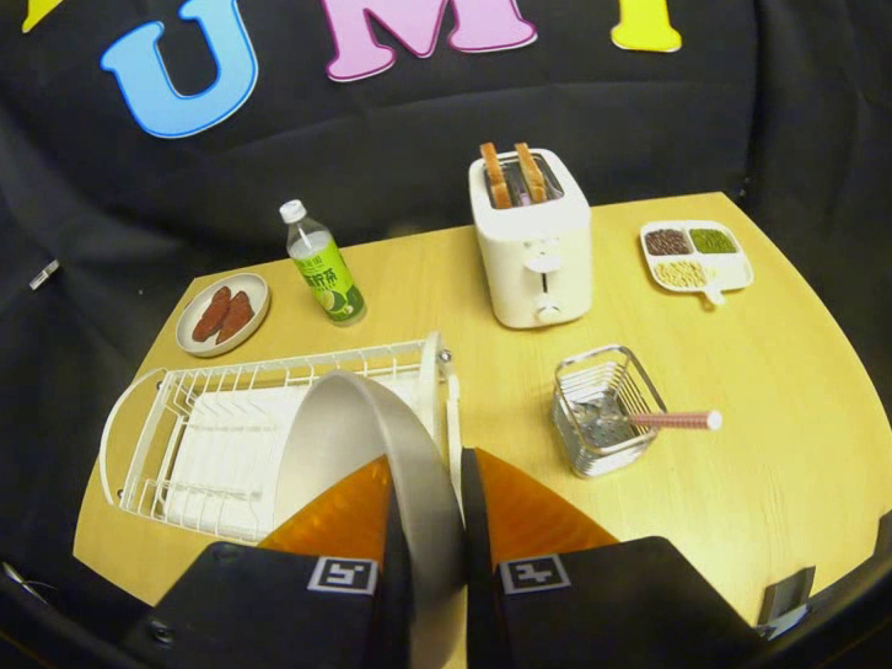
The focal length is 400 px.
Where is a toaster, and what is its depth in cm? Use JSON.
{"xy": [532, 235], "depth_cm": 38.2}
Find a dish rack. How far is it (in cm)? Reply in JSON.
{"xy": [199, 483], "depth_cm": 38.3}
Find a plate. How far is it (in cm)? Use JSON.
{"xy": [248, 284], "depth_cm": 67.4}
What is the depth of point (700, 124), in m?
0.639
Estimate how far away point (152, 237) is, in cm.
71.6
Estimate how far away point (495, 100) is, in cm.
59.9
